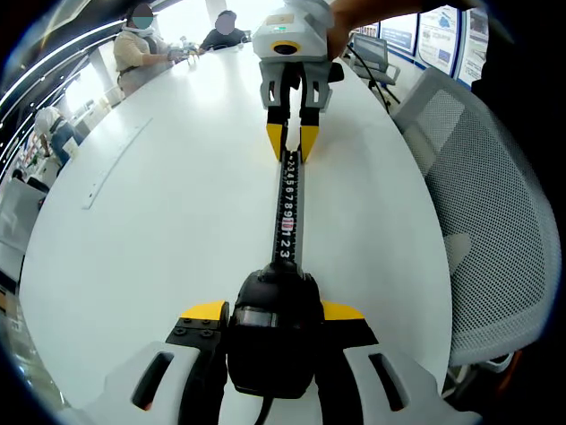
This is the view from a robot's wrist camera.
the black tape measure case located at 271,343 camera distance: 6.9 cm.
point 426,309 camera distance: 13.4 cm.
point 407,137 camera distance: 29.9 cm.
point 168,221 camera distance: 20.5 cm.
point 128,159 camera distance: 29.7 cm.
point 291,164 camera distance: 23.0 cm.
